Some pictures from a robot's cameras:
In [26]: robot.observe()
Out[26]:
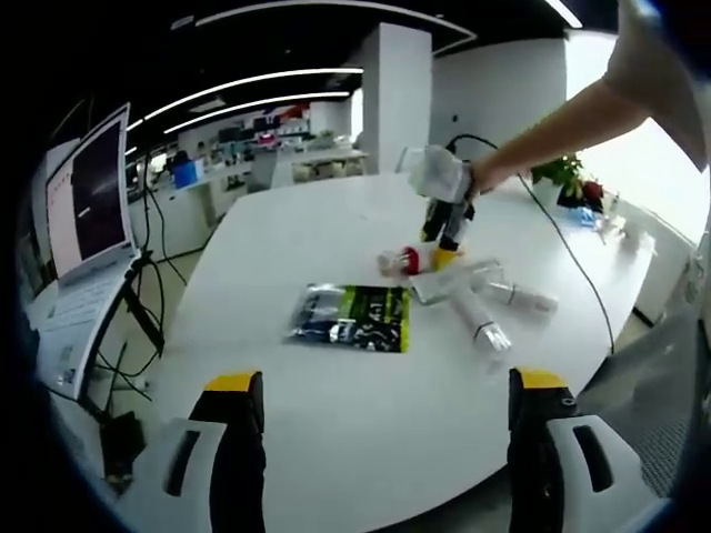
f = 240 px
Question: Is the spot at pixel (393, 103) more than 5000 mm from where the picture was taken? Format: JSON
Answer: {"answer": false}

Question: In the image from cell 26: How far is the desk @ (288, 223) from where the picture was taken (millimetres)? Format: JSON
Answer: {"answer_mm": 593}

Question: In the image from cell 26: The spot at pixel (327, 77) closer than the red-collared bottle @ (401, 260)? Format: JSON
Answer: {"answer": false}

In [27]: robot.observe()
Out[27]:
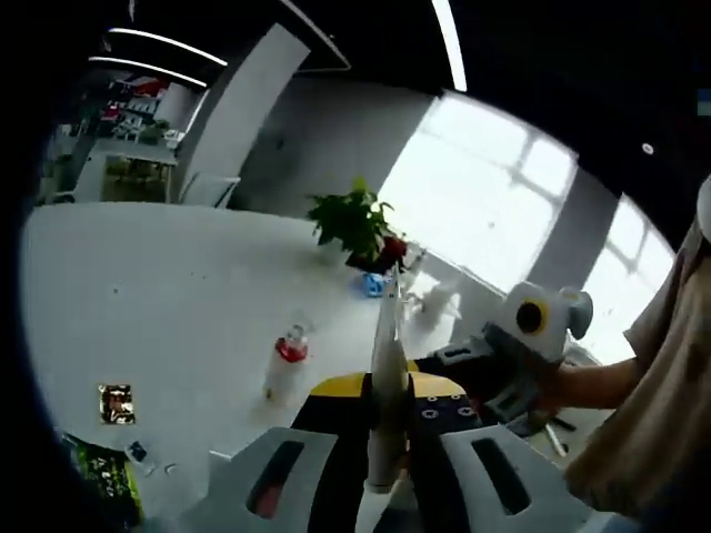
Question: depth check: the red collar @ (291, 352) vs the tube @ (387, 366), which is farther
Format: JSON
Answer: {"answer": "red collar"}

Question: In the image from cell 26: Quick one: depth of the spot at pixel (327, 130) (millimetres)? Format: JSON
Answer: {"answer_mm": 4550}

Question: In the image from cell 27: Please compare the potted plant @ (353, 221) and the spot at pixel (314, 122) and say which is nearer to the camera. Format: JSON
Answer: {"answer": "potted plant @ (353, 221)"}

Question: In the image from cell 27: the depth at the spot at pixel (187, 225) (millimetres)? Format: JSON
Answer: {"answer_mm": 616}

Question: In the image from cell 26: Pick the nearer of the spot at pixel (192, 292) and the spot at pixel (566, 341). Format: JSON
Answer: {"answer": "spot at pixel (566, 341)"}

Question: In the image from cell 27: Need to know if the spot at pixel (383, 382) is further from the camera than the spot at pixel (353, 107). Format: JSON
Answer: {"answer": false}

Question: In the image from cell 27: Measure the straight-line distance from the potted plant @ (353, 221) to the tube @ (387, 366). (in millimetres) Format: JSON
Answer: {"answer_mm": 874}

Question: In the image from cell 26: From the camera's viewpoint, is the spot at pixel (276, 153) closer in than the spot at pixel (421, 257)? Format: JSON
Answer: {"answer": false}

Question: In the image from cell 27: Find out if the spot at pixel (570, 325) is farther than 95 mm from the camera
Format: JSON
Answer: {"answer": true}

